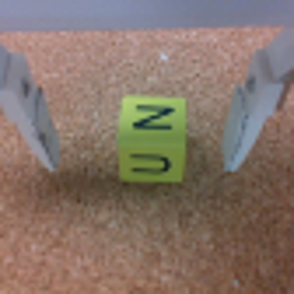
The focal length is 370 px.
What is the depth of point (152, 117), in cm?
18.8
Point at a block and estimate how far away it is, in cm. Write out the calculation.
Location: (152, 138)
Edges: (150, 96), (150, 180)
Apparent size = 180 - 96 = 84 px
True size: about 4.5 cm
Depth = focal length * true size / apparent size = 370 * 4.5 / 84 = 19.8 cm
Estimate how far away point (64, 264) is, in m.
0.182
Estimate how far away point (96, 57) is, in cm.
28.4
